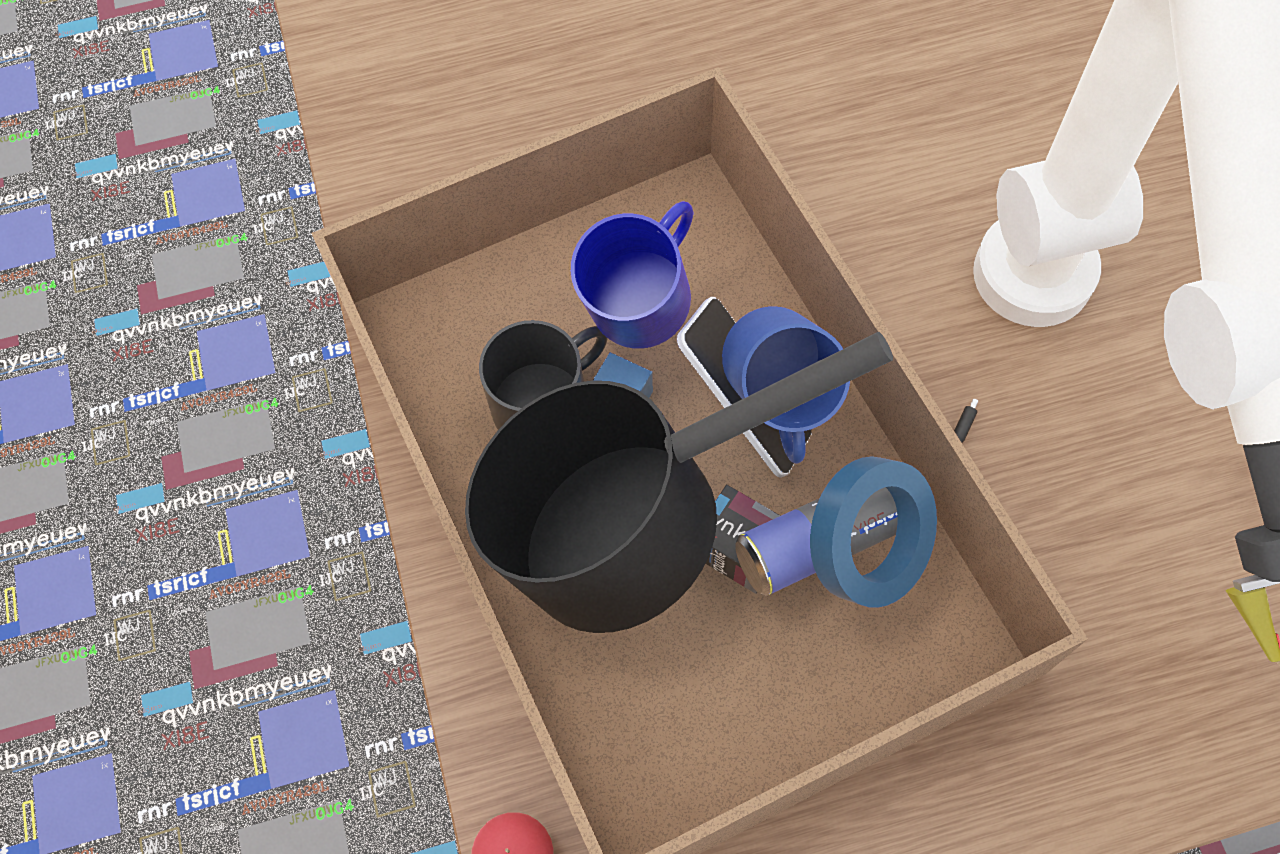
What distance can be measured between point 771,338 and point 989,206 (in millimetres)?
322

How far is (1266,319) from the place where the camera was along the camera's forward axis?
808 mm

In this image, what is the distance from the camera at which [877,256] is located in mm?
1225

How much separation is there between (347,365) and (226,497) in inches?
11.79

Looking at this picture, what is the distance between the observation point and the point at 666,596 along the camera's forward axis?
938mm

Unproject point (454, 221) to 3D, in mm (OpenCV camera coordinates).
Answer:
(-172, -190, 1175)

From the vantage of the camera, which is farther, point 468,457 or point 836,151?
point 836,151

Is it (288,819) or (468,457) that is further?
(288,819)

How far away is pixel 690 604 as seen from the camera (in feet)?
3.56

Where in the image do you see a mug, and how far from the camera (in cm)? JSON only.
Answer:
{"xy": [780, 364], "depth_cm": 107.8}

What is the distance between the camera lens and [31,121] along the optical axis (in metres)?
2.41

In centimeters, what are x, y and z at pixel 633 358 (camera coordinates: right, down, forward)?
(-0.6, -6.4, 118.3)

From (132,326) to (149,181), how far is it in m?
0.30

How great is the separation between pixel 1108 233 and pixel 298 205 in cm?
162.5

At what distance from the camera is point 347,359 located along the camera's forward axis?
218.8 centimetres

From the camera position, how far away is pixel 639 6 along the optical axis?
4.450ft

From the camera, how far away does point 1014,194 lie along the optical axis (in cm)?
109.3

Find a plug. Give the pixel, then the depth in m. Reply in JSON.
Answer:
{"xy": [966, 420], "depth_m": 1.140}

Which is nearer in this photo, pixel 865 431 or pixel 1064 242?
pixel 1064 242
